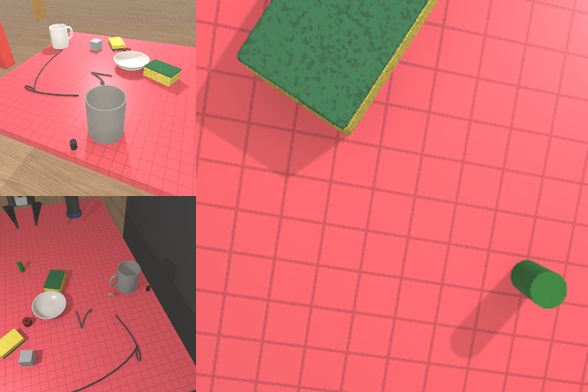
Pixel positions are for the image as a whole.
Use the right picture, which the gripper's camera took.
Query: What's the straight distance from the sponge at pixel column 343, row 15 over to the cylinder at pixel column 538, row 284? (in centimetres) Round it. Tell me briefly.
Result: I'd say 18 centimetres.
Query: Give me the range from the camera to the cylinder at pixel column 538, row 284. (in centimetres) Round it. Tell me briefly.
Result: Its depth is about 27 centimetres.
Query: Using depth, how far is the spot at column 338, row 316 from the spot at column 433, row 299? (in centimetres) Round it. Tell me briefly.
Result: About 6 centimetres.
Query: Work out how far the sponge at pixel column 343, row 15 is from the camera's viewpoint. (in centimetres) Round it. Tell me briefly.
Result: Close to 28 centimetres.
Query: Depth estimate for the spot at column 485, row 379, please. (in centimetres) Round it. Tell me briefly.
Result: It's roughly 32 centimetres from the lens.
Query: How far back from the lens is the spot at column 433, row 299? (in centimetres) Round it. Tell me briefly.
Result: Its depth is about 32 centimetres.
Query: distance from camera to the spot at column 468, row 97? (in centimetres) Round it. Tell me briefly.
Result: Around 32 centimetres.
